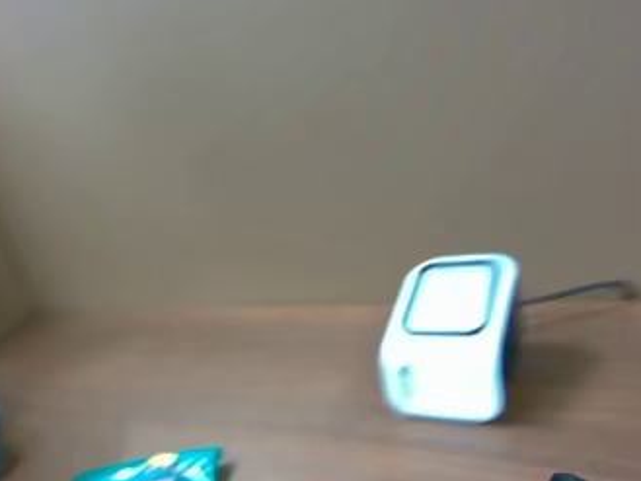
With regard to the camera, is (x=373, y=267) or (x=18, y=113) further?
(x=18, y=113)

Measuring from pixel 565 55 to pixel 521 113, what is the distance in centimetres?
5.8

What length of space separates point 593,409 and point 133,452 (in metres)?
0.392

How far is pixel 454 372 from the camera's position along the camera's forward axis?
1.588 ft

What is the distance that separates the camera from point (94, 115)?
81.5 centimetres

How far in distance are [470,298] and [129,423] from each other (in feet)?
1.187

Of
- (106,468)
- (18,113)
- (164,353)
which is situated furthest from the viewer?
(18,113)

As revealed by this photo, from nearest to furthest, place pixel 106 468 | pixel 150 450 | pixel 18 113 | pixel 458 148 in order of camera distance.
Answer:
pixel 106 468
pixel 150 450
pixel 458 148
pixel 18 113

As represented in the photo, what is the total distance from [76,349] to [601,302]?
2.147ft

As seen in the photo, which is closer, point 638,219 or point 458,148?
point 638,219

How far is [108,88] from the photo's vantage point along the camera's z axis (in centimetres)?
78.3

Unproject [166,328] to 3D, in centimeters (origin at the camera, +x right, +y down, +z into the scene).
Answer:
(-21.2, 12.1, 84.5)

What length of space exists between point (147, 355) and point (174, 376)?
0.096 meters

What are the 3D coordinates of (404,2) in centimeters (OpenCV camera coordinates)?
(7.1, -20.9, 58.1)

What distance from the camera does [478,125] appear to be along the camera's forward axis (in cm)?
60.0

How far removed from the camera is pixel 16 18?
2.635ft

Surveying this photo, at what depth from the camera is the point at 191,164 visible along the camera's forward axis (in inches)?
30.53

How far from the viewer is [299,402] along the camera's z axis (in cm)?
58.5

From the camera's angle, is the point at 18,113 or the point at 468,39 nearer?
the point at 468,39

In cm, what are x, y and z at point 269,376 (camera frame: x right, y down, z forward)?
(-5.3, 14.1, 64.4)

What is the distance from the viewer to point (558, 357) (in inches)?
21.62

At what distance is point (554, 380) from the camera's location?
1.704ft

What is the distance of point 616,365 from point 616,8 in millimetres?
271
